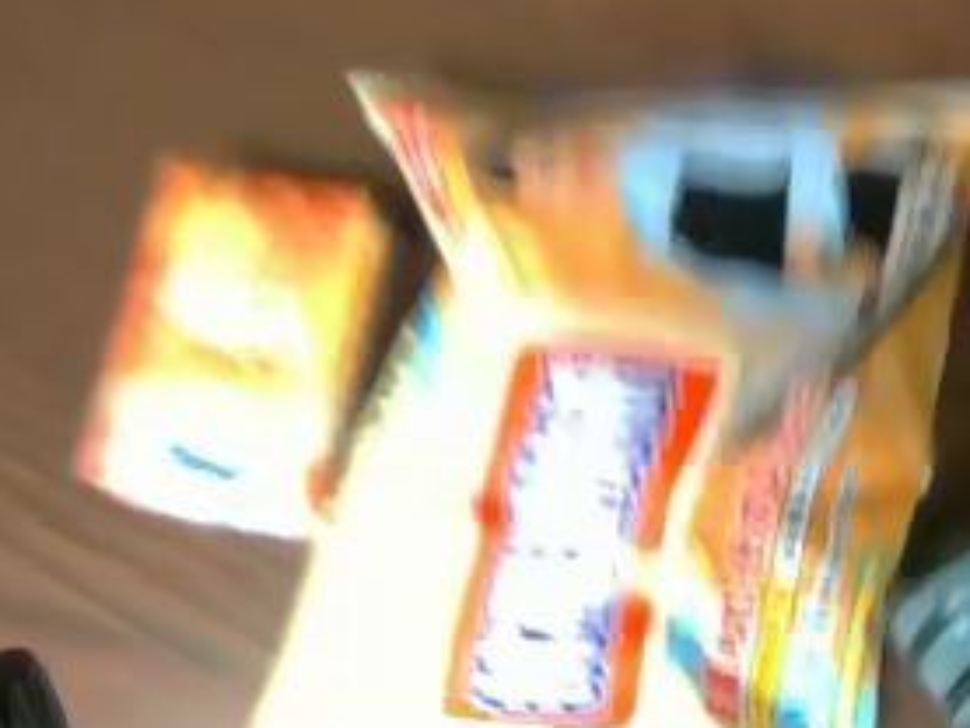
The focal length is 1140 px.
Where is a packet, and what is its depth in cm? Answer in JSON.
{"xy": [264, 253], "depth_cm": 23.9}
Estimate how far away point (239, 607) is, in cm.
25.2
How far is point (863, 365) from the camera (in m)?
0.214
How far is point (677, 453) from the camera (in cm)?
21.0
